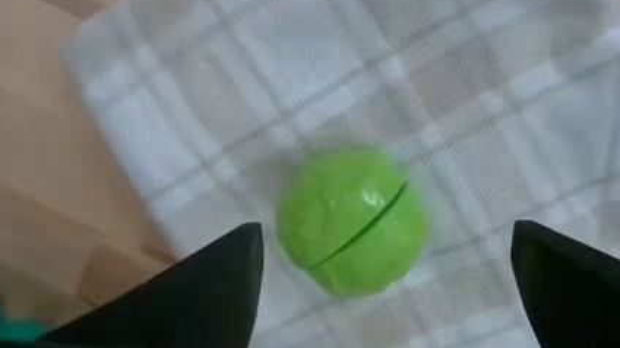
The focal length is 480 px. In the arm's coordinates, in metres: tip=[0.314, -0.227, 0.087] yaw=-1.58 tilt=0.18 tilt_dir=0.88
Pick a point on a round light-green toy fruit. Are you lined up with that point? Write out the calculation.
Round light-green toy fruit: at (354, 231)
Going straight down, the gripper lands at: (402, 177)
Error right in the image ≈ -0.015 m
Error up in the image ≈ -0.014 m
Image right, in the arm's axes = (cos(yaw), sin(yaw)) = (cos(-1.58), sin(-1.58)) = (-0.009, -1.000)
Image up, in the arm's axes = (-sin(yaw), cos(yaw)) = (1.000, -0.009)
Move = error right * image right + error up * image up = -0.015 * (-0.009, -1.000) + (-0.014) * (1.000, -0.009) = (-0.014, 0.015) m
New position = tip + move = (0.314, -0.227) + (-0.014, 0.015) = (0.300, -0.212) m
Length of the move = sqrt((-0.014)^2 + 0.015^2) = 0.021 m
Lined up (within 0.02 m)? 0.021 >= 0.02, so no
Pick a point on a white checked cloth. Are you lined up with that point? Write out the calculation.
White checked cloth: at (405, 25)
Going straight down, the gripper lands at: (402, 177)
Error right in the image ≈ -0.001 m
Error up in the image ≈ 0.049 m
Image right, in the arm's axes = (cos(yaw), sin(yaw)) = (cos(-1.58), sin(-1.58)) = (-0.009, -1.000)
Image up, in the arm's axes = (-sin(yaw), cos(yaw)) = (1.000, -0.009)
Move = error right * image right + error up * image up = -0.001 * (-0.009, -1.000) + 0.049 * (1.000, -0.009) = (0.049, 0.001) m
New position = tip + move = (0.314, -0.227) + (0.049, 0.001) = (0.363, -0.226) m
Length of the move = sqrt(0.049^2 + 0.001^2) = 0.049 m
Lined up (within 0.02 m)? 0.049 >= 0.02, so no
